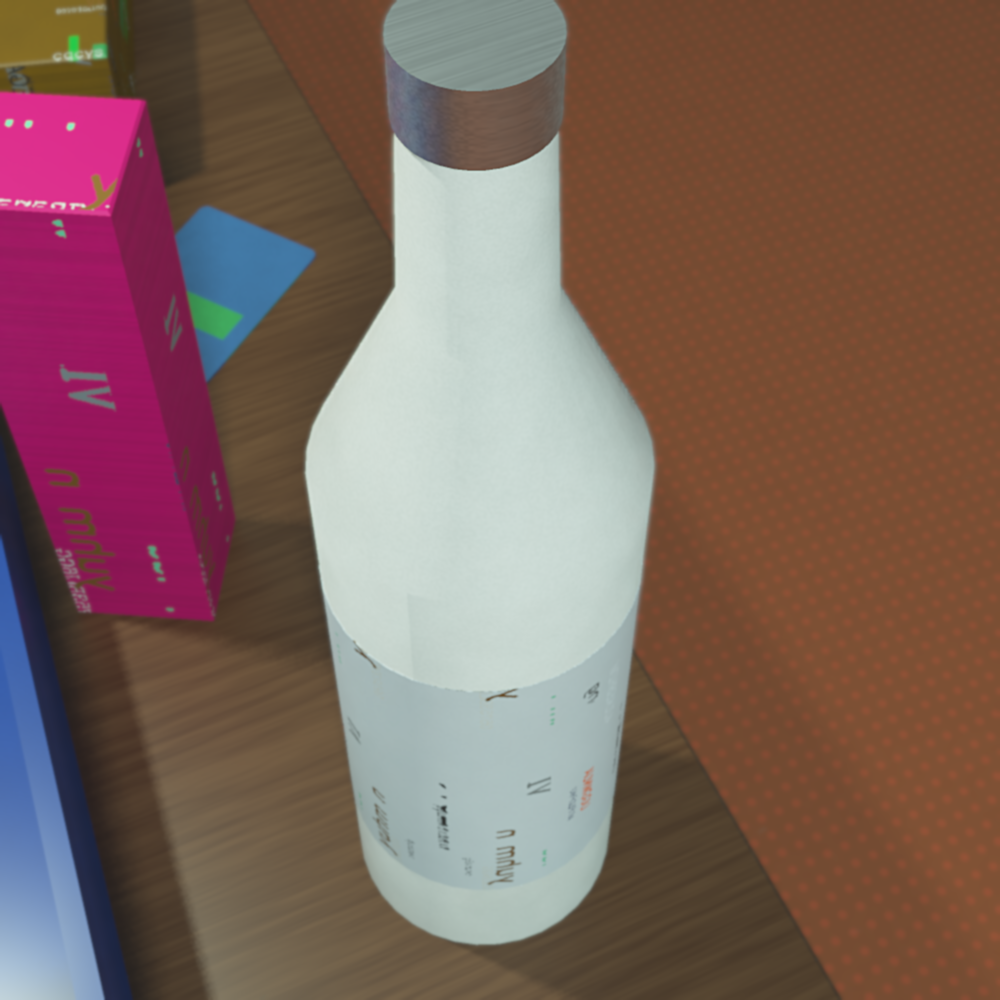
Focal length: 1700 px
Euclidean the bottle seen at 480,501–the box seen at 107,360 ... 16 cm
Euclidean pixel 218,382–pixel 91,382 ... 16 cm
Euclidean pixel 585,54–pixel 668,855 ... 148 cm
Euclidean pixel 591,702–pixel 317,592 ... 19 cm
